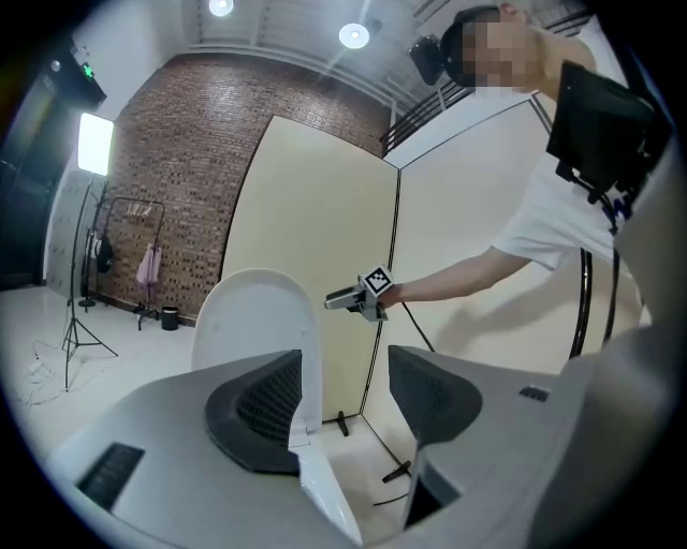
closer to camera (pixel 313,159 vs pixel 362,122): Pixel 313,159.
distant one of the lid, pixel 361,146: Pixel 361,146.
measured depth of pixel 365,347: 913 mm.
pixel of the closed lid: Not visible.
